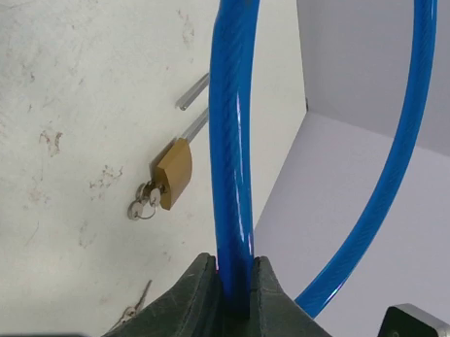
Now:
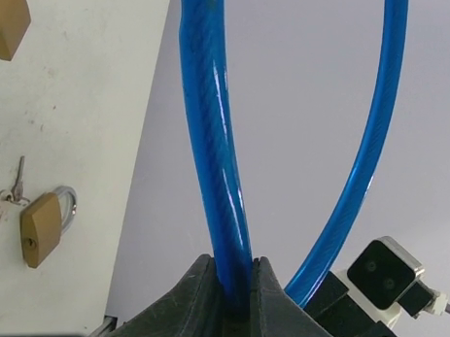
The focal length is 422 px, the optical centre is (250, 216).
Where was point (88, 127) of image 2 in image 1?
hidden
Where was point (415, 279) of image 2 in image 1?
moved
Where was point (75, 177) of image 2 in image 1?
hidden
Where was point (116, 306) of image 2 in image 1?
out of view
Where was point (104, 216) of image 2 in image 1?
hidden
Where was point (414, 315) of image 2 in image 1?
out of view
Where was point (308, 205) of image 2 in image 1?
out of view
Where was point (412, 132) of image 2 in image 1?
out of view
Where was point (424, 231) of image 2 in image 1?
out of view
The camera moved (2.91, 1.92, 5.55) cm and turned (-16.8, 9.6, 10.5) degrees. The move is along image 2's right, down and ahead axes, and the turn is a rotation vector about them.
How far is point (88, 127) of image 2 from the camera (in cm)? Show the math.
In image 1: hidden, so can't triangulate
Estimated depth ≈ 52.5 cm
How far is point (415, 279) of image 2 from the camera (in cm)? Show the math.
In image 1: it moved, so can't triangulate
Estimated depth ≈ 30.0 cm
